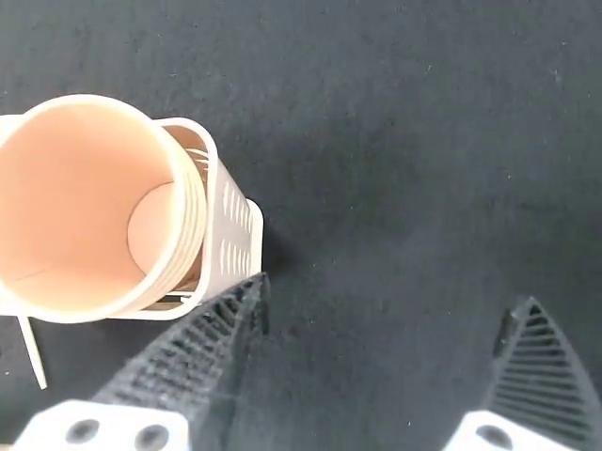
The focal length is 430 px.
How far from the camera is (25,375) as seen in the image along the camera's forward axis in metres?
0.315

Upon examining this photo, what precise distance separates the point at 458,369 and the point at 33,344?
1.013 ft

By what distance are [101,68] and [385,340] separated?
0.976 feet

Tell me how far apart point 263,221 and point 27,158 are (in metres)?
0.172

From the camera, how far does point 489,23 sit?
12.65 inches

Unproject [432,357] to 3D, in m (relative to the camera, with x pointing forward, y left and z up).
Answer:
(0.305, -0.097, -0.098)

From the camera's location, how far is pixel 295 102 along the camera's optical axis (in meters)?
0.323

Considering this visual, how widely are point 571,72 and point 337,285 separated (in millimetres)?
233

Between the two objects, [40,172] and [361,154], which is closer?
[40,172]

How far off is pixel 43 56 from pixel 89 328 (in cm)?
21.3

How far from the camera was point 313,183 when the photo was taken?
31.8cm

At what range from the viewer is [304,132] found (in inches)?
12.64

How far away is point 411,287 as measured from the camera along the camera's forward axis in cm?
30.8

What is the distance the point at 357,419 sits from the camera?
0.304m

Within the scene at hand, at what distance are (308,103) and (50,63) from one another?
0.205 metres

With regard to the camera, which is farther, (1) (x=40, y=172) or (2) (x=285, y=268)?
(2) (x=285, y=268)

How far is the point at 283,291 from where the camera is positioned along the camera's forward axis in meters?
0.312

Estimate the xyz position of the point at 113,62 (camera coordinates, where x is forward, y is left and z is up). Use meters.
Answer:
(0.333, 0.142, 0.122)

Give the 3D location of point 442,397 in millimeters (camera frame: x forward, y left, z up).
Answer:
(303, -103, -126)

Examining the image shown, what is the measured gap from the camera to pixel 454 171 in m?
0.314
